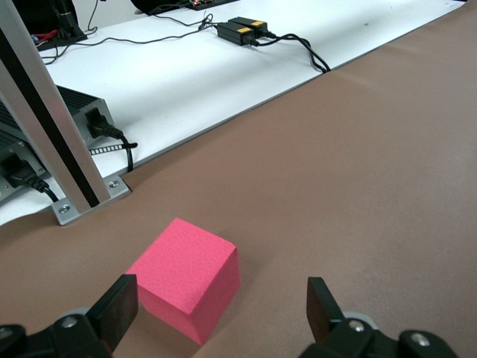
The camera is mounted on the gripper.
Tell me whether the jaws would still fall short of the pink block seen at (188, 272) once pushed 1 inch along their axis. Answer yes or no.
Yes

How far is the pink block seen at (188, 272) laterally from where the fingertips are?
Left 2.7 centimetres

